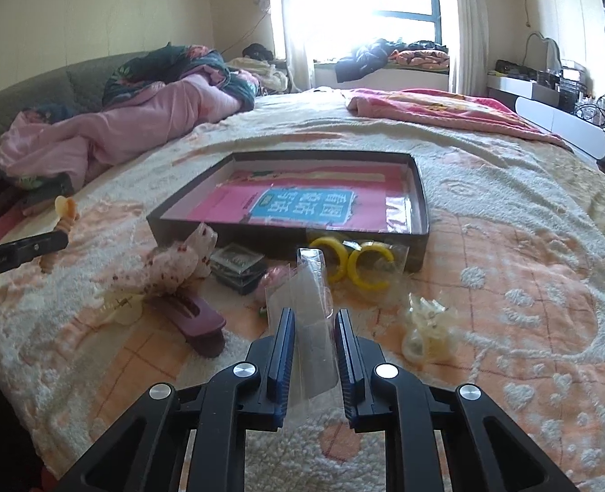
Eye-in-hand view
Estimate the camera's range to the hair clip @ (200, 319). The hair clip @ (200, 319) sits about 17.4 centimetres away.
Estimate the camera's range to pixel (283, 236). Pixel (283, 236) sits about 24.1 centimetres away.
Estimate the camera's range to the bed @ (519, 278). The bed @ (519, 278) sits about 19.6 centimetres away.
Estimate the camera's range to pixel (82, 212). Pixel (82, 212) sits about 46.2 centimetres away.
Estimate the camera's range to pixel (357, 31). Pixel (357, 31) sits about 238.4 centimetres away.
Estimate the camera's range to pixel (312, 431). Pixel (312, 431) sits about 12.5 centimetres away.
